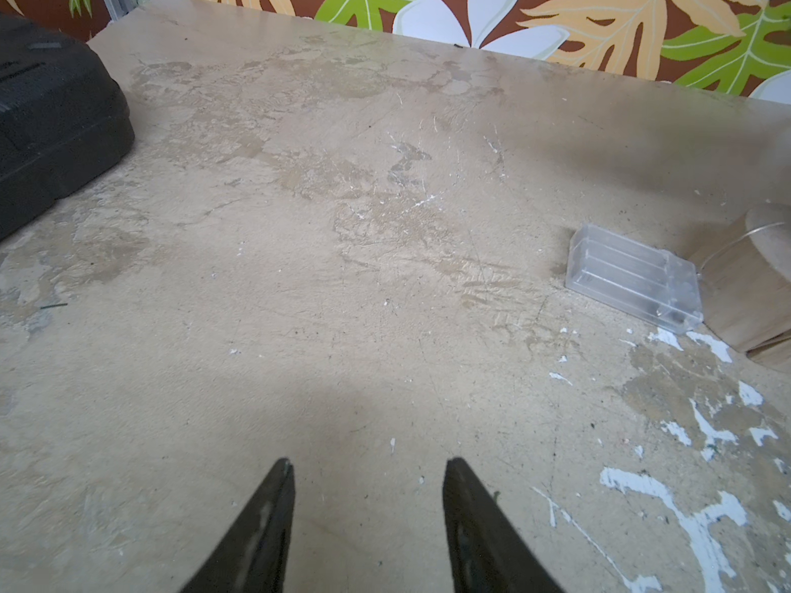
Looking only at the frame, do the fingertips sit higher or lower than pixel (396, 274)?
In the frame, the fingertips appear lower than pixel (396, 274).
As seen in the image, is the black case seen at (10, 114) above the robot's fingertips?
Yes.
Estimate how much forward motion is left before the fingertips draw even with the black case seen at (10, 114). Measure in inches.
5.6 in ahead.
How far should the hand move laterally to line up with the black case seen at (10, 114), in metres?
0.197 m to the left or so.
